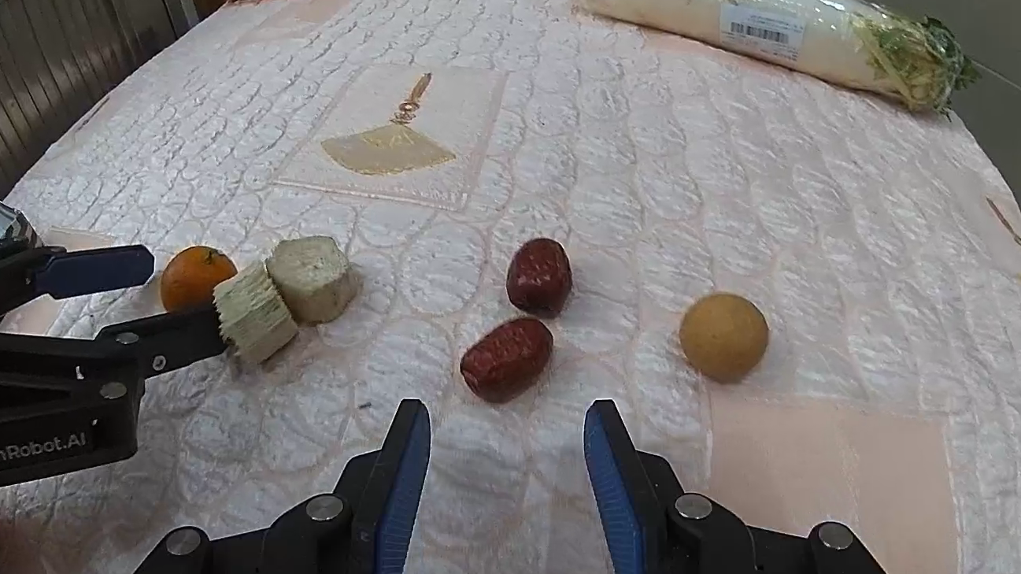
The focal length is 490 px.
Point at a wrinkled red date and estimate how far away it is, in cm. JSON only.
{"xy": [515, 353], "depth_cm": 13.9}
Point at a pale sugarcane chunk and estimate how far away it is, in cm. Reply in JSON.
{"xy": [308, 271], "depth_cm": 16.2}
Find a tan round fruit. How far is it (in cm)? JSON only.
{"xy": [724, 335], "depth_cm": 13.1}
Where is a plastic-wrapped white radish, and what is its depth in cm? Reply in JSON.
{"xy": [834, 36], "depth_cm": 23.5}
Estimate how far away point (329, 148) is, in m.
0.240
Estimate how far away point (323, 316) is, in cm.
16.4
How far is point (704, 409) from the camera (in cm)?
13.7
